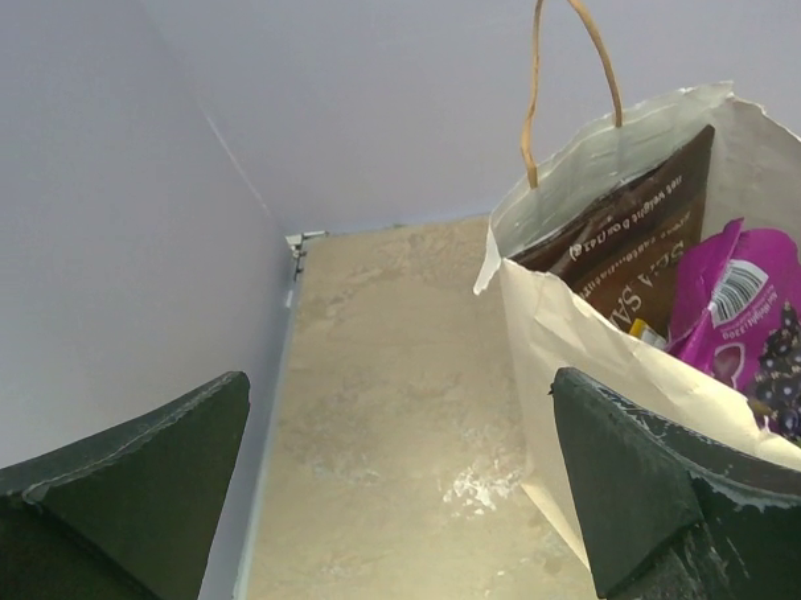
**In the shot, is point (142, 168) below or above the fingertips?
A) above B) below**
A)

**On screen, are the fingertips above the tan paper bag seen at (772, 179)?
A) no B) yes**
A)

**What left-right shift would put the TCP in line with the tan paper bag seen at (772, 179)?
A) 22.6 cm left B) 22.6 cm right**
B)

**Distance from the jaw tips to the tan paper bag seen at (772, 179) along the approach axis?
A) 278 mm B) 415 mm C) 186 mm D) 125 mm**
C)

